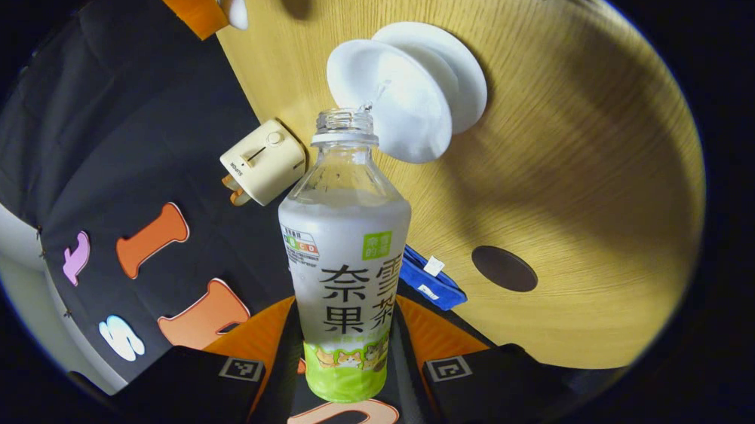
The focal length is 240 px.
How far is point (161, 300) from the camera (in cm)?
48.8
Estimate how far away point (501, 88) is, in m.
0.117
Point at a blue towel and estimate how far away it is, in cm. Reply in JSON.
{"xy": [438, 288], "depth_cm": 47.4}
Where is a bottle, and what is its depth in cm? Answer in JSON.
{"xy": [345, 208], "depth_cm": 8.7}
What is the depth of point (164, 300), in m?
0.493
